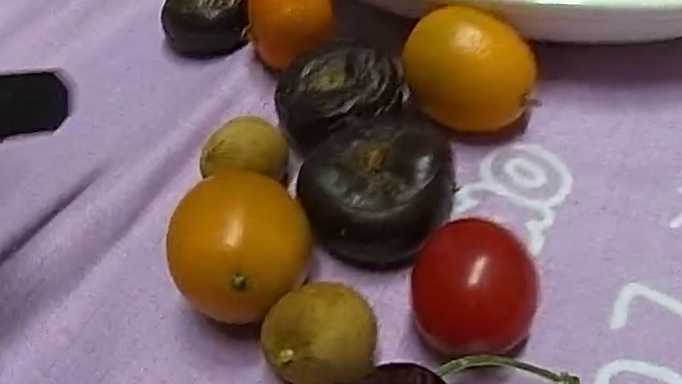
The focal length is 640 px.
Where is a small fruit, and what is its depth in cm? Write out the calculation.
Pixel: (470, 70)
Opposite edges: (403, 47), (530, 93)
Span in pixels = sqrt((530 - 403)**2 + (93 - 47)**2) = 135 px
True span ~ 4.0 cm
Depth = focal length * true span / span in pixels = 640 * 4.0 / 135 = 19.0 cm
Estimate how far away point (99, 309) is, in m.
0.164
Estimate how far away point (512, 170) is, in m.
0.182
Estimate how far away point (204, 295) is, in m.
0.140
